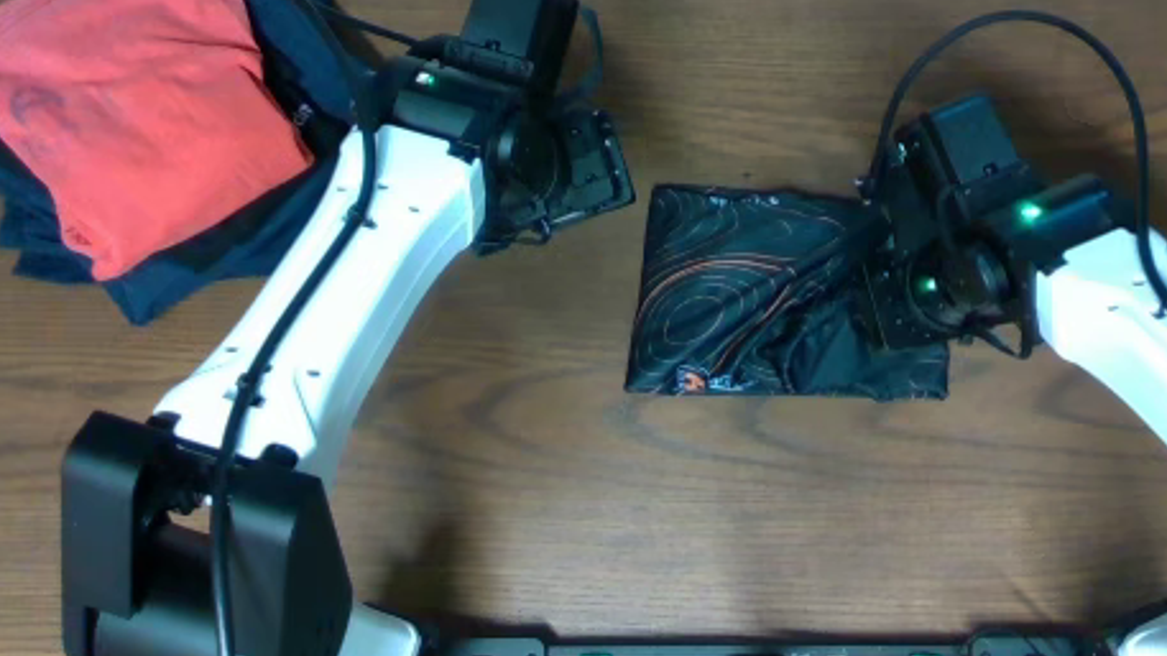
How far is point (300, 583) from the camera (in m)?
0.43
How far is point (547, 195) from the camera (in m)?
0.70
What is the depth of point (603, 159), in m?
0.74
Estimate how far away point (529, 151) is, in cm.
60.3
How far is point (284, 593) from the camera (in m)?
0.42
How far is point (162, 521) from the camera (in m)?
0.48
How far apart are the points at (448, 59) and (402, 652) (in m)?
0.34
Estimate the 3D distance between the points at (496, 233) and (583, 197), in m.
0.06
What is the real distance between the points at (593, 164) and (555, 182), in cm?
4.0
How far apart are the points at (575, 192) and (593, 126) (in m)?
0.04
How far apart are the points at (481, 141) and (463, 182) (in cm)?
2.2
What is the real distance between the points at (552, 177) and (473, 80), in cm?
13.0
